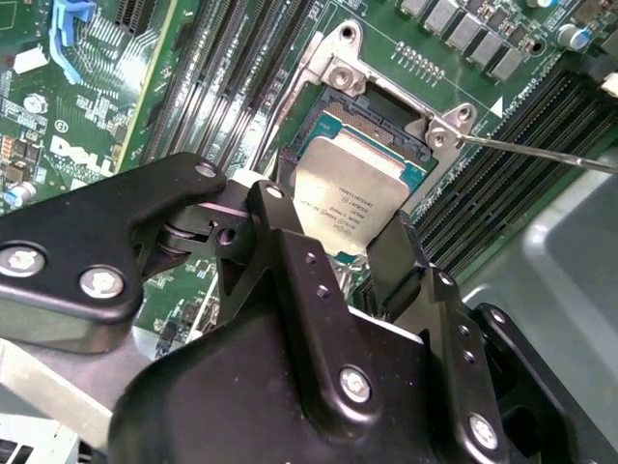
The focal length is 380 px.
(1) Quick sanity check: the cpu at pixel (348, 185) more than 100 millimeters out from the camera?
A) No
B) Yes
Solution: B)
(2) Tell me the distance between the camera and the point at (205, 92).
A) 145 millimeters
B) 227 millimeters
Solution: A)
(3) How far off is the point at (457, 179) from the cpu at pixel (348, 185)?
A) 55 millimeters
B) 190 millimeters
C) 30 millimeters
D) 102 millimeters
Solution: A)
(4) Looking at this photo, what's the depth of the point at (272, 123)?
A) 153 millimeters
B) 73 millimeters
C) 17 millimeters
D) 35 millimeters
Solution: A)
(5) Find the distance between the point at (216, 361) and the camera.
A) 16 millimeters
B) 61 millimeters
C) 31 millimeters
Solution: B)
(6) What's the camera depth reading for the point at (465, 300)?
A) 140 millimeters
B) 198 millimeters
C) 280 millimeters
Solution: B)
